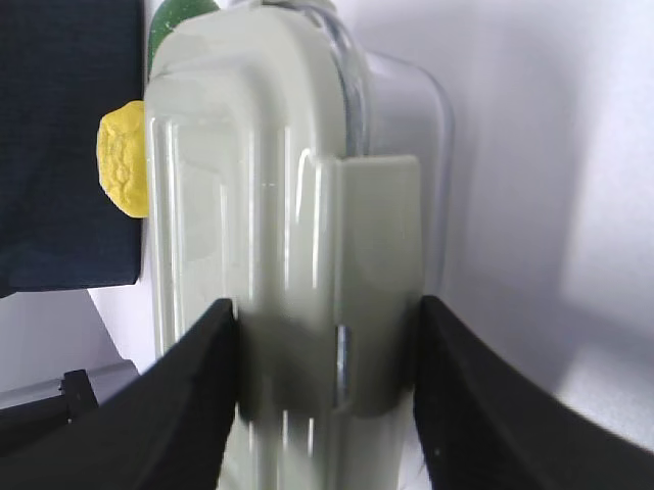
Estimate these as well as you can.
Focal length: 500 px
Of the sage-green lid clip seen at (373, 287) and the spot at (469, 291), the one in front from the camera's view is the sage-green lid clip seen at (373, 287).
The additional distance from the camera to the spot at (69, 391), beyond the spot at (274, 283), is 51.6 cm.
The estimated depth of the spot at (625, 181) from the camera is 10.1 cm.
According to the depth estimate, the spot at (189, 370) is 8.5 cm from the camera.
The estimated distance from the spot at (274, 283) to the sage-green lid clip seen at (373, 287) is 2.0 cm.
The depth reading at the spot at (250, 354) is 10.8 cm.
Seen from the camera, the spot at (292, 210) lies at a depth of 9.5 cm.
